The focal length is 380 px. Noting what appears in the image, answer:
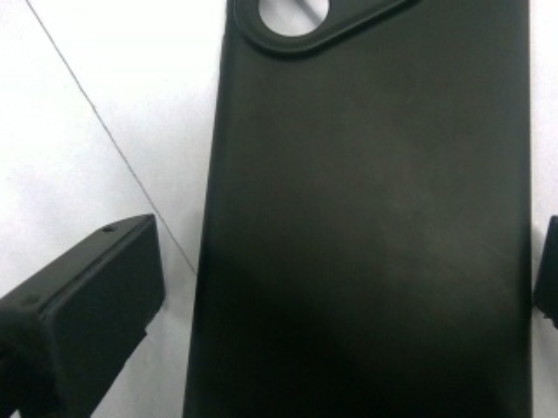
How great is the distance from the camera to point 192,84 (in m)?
0.107

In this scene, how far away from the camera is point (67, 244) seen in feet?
0.345

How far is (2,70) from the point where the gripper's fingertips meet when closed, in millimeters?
107

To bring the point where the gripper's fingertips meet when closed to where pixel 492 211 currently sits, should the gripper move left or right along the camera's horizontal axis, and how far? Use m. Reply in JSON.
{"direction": "right", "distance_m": 0.030}

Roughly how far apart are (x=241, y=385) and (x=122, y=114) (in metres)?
0.078

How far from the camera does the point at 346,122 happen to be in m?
0.097

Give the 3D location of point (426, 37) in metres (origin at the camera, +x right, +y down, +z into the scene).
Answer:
(0.039, -0.045, 0.097)

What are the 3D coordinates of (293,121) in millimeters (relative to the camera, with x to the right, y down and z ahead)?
(4, -23, 98)

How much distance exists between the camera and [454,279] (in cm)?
8.2

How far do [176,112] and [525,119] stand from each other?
0.093m

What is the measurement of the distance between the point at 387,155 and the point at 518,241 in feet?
0.119

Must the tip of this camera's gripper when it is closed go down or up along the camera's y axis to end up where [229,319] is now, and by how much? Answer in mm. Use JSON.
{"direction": "down", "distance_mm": 21}

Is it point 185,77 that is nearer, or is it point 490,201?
point 490,201

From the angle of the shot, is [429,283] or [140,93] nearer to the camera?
[429,283]

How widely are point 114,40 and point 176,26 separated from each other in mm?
18

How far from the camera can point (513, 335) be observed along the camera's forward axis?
0.258ft

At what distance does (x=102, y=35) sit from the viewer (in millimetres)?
112

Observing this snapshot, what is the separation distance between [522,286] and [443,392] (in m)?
0.029

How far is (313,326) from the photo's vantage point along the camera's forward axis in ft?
0.277

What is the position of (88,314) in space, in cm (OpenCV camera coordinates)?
(-3.1, 1.7, 6.4)

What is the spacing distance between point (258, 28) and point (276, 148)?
3.3 cm

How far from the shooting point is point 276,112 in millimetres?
99

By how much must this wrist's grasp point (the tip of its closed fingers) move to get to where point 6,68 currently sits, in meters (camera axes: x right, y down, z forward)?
(-0.096, -0.046, 0.003)

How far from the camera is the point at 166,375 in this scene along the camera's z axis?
9.8 cm

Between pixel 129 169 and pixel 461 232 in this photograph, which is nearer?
pixel 461 232
